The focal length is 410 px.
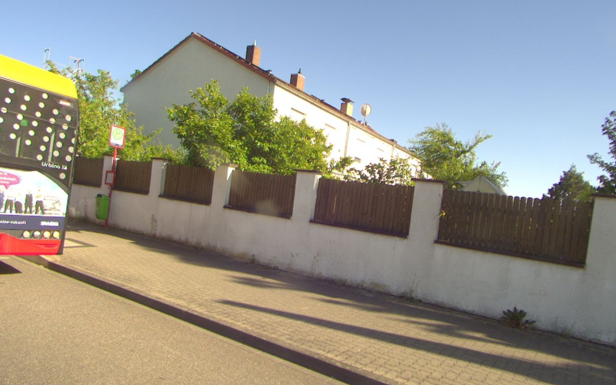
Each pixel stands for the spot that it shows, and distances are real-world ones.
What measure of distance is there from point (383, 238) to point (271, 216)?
8.91ft

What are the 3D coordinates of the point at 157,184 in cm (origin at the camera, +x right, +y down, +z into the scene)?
(-421, -20, 1164)

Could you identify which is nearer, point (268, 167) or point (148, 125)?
point (268, 167)

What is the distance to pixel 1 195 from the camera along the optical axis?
5555mm

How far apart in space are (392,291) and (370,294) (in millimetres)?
397

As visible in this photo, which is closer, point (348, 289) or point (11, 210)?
point (11, 210)

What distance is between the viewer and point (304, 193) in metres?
8.73

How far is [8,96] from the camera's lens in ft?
18.3

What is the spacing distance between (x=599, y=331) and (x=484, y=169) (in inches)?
374

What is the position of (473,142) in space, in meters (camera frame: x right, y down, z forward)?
(6.52, -1.88, 16.25)

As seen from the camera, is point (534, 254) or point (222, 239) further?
point (222, 239)

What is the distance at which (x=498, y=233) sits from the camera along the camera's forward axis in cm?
662

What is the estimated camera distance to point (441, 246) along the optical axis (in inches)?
276

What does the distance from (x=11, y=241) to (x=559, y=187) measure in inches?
912

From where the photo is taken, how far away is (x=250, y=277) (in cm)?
791

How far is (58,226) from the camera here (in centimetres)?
620

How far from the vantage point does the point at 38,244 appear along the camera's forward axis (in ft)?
19.6

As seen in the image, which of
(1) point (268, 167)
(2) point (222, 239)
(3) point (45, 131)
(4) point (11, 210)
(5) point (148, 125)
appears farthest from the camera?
(5) point (148, 125)

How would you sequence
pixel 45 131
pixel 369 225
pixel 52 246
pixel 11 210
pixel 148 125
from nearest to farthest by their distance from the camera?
pixel 11 210 → pixel 52 246 → pixel 45 131 → pixel 369 225 → pixel 148 125

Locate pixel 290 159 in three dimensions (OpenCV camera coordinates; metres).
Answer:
(-0.51, -0.93, 12.06)

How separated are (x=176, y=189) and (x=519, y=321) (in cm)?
881

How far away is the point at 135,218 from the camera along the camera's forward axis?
1211 cm

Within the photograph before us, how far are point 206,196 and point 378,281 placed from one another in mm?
5185
